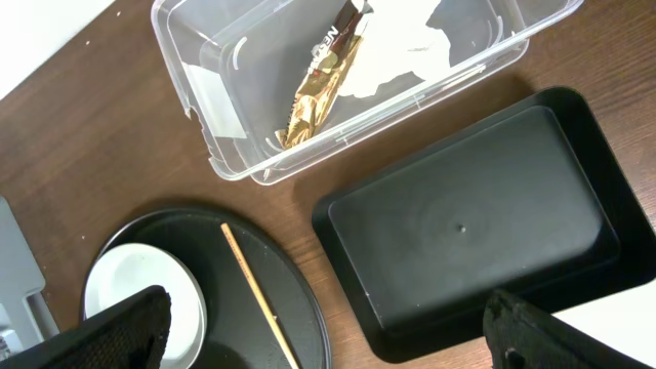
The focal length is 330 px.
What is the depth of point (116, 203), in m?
0.458
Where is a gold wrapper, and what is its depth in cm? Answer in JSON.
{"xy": [335, 51], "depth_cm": 30.1}
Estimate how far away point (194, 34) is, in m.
0.352
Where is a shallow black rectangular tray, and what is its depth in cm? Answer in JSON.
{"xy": [506, 211], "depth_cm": 33.4}
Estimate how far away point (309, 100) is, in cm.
33.5
